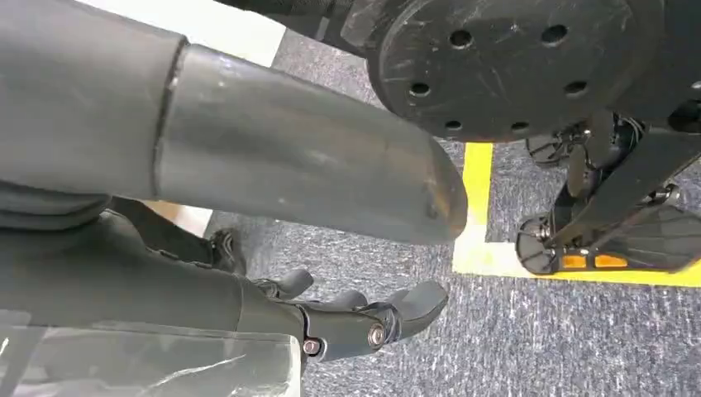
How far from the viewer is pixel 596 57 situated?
0.495 ft

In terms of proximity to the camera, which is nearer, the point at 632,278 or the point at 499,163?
the point at 632,278

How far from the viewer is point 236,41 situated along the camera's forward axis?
5.761 ft

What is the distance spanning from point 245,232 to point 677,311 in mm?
1257

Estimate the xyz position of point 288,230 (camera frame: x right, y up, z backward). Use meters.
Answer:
(-0.217, -0.100, -1.238)

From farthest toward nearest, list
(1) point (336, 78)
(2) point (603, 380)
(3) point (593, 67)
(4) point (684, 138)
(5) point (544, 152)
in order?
(1) point (336, 78) > (5) point (544, 152) > (2) point (603, 380) > (4) point (684, 138) > (3) point (593, 67)

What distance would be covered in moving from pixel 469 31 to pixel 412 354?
2.530ft

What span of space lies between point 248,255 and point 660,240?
117.5cm

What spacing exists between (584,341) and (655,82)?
0.534 m

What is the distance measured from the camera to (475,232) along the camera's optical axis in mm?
802

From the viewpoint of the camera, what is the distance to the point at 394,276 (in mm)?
898

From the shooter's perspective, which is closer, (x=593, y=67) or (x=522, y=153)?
(x=593, y=67)

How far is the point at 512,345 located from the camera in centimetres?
67.1

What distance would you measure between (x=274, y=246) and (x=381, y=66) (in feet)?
3.720

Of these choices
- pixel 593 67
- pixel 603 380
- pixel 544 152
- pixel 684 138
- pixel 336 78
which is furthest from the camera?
pixel 336 78

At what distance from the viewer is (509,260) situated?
2.401 feet

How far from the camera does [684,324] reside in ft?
1.740

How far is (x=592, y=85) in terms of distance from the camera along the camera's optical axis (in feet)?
0.539

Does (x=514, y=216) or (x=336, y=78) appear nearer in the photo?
(x=514, y=216)

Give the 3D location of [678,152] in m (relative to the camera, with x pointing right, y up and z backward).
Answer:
(0.274, 0.041, -0.297)

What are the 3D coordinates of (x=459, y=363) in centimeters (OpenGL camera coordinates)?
(21.9, -32.9, -72.1)

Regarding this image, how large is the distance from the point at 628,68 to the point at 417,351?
744 mm

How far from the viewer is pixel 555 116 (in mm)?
185
